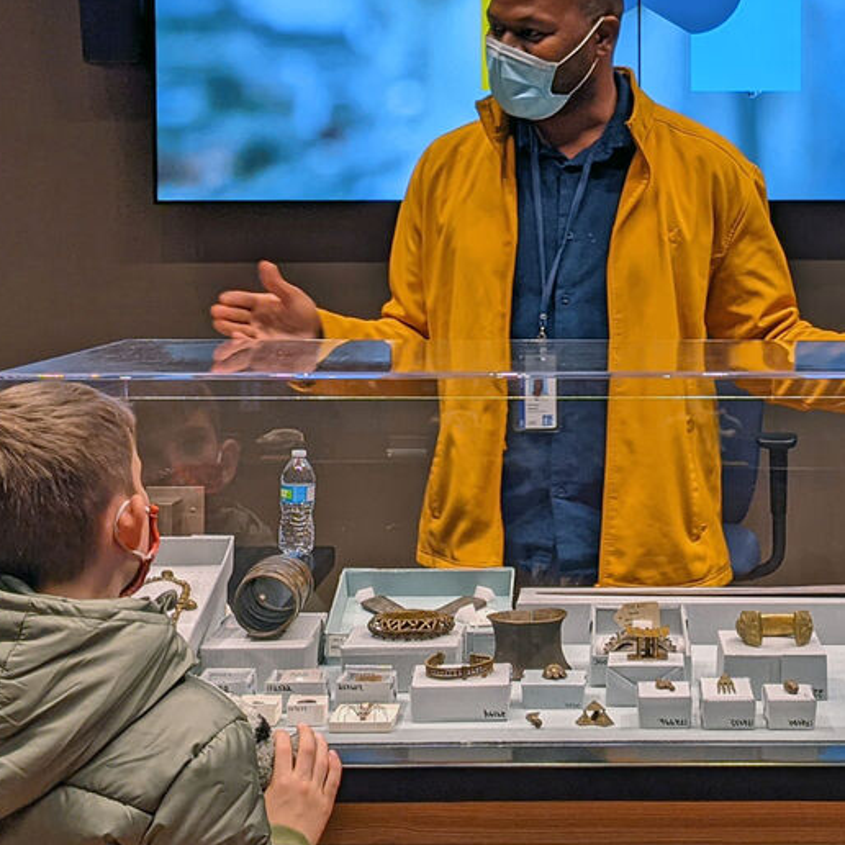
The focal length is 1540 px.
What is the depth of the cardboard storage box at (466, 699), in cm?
165.1
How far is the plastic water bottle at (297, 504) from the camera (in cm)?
177.2
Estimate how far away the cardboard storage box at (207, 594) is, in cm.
174.9
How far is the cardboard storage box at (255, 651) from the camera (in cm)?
173.5
